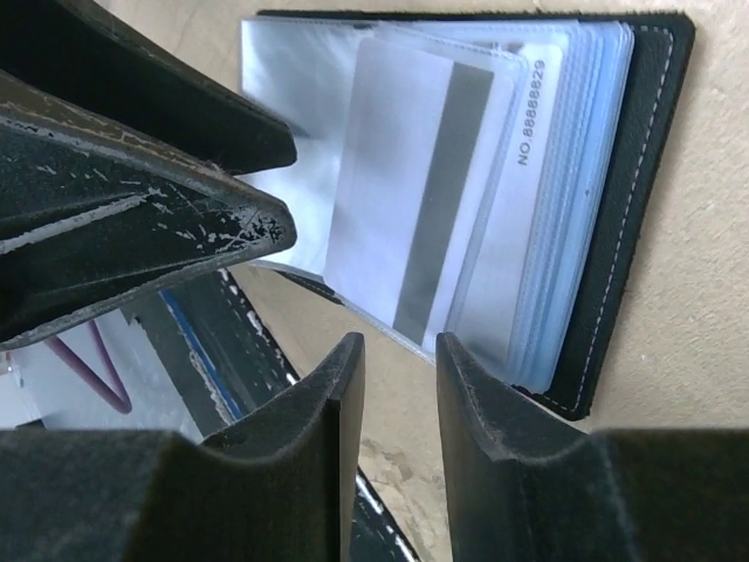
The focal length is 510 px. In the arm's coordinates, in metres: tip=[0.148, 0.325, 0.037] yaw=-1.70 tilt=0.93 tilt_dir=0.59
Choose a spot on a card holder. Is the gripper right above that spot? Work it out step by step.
Card holder: pixel (662, 29)
Going straight down, the gripper lands at: (440, 325)
Error right in the image ≈ 0.057 m
Error up in the image ≈ 0.079 m
Image right, in the arm's axes = (cos(yaw), sin(yaw)) = (cos(-1.70), sin(-1.70)) = (-0.129, -0.992)
Image up, in the arm's axes = (-sin(yaw), cos(yaw)) = (0.992, -0.129)
Move = error right · image right + error up · image up = 0.057 · (-0.129, -0.992) + 0.079 · (0.992, -0.129) = (0.071, -0.067) m
Goal = tip + move = (0.148, 0.325) + (0.071, -0.067) = (0.219, 0.258) m
Length of the move = √(0.071² + (-0.067)²) = 0.098 m
Lined up (within 0.02 m)? 0.098 ≥ 0.02, so no
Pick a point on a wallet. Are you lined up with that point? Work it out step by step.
Wallet: pixel (480, 122)
Going straight down, the gripper lands at: (440, 325)
Error right in the image ≈ 0.013 m
Error up in the image ≈ 0.061 m
Image right, in the arm's axes = (cos(yaw), sin(yaw)) = (cos(-1.70), sin(-1.70)) = (-0.129, -0.992)
Image up, in the arm's axes = (-sin(yaw), cos(yaw)) = (0.992, -0.129)
Move = error right · image right + error up · image up = 0.013 · (-0.129, -0.992) + 0.061 · (0.992, -0.129) = (0.059, -0.021) m
Goal = tip + move = (0.148, 0.325) + (0.059, -0.021) = (0.207, 0.304) m
Length of the move = √(0.059² + (-0.021)²) = 0.063 m
Lined up (within 0.02 m)? 0.063 ≥ 0.02, so no
